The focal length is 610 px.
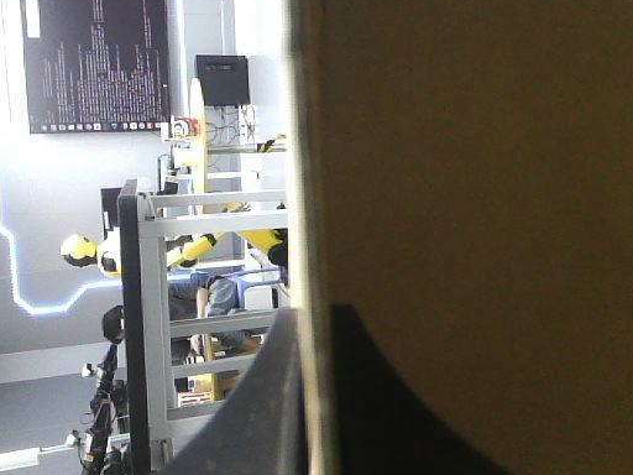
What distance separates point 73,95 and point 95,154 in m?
0.630

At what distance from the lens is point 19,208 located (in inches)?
246.35

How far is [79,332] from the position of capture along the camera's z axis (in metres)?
6.572

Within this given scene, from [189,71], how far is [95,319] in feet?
9.302

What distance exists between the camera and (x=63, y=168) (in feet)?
20.645

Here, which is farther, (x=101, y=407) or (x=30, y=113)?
(x=30, y=113)

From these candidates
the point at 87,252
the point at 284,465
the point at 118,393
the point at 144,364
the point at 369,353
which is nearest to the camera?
the point at 284,465

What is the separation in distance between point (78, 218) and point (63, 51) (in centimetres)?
171.9

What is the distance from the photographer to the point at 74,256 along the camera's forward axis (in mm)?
4981

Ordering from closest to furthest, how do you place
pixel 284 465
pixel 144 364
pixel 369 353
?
pixel 284 465
pixel 369 353
pixel 144 364

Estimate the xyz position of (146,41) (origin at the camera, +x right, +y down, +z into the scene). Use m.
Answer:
(-1.784, -2.060, 6.291)

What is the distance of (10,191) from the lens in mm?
6206

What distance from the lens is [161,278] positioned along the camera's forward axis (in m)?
2.077

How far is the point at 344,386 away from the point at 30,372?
714.0 cm

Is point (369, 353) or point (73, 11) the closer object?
point (369, 353)

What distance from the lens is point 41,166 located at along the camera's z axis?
6.233m

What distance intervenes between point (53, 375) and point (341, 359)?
7.101m

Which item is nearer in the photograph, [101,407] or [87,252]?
[101,407]

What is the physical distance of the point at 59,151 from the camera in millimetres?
6253

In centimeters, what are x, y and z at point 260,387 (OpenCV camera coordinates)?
(-0.8, 2.1, 8.8)

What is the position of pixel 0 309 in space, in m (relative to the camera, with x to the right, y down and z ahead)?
(-3.242, 0.736, 6.379)

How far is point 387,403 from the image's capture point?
83mm

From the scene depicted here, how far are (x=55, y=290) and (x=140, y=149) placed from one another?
1713 millimetres
